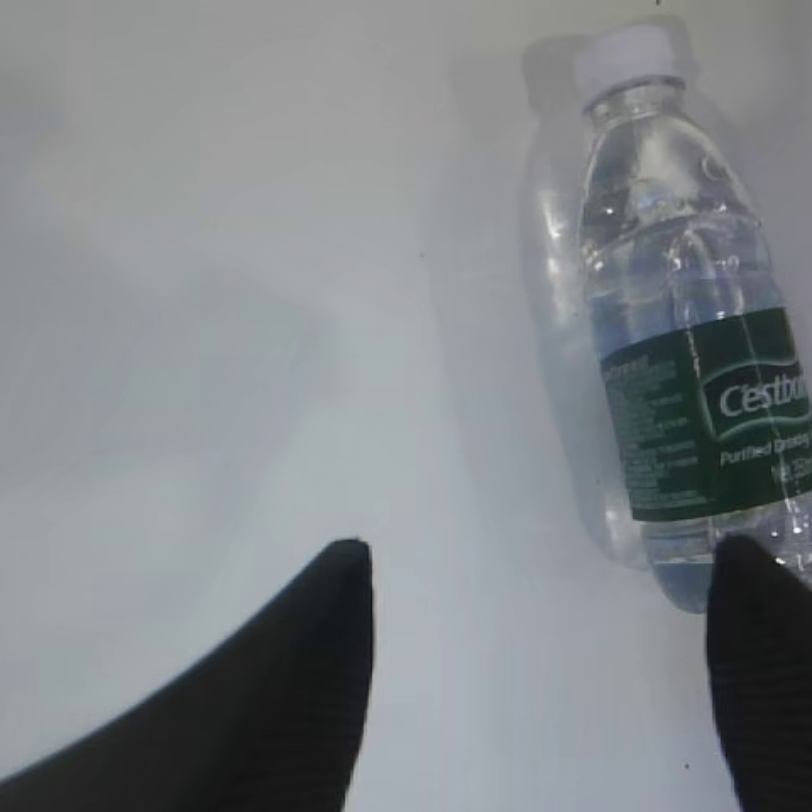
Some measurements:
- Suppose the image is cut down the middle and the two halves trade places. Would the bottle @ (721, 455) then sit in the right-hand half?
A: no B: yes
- A
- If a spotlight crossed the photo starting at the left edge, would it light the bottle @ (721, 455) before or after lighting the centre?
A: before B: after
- B
